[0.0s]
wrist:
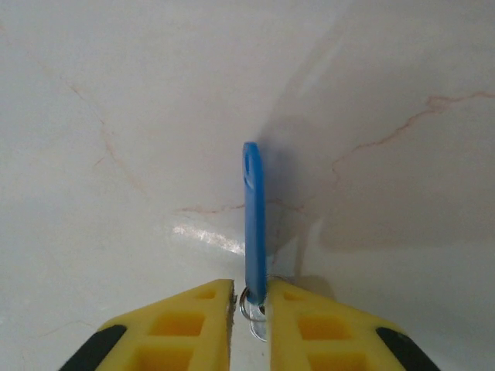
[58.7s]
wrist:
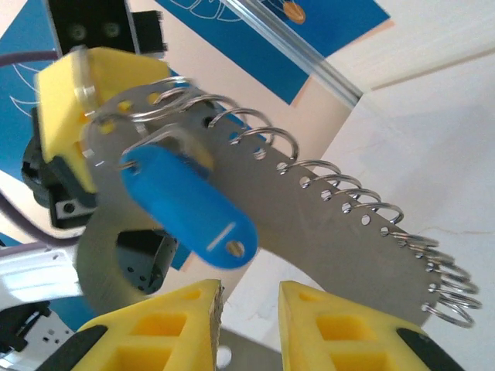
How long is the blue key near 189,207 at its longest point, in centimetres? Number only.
5.0
